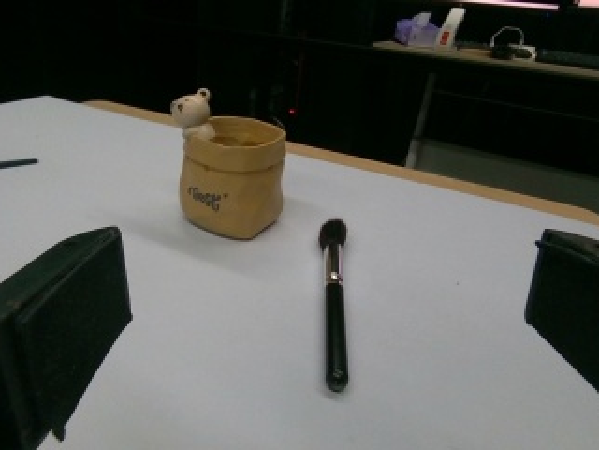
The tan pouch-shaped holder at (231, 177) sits 292 millimetres from the camera.
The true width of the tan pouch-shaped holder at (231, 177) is 75 millimetres.
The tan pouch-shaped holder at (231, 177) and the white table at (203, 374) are 139 millimetres apart.
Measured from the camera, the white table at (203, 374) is 208 millimetres away.
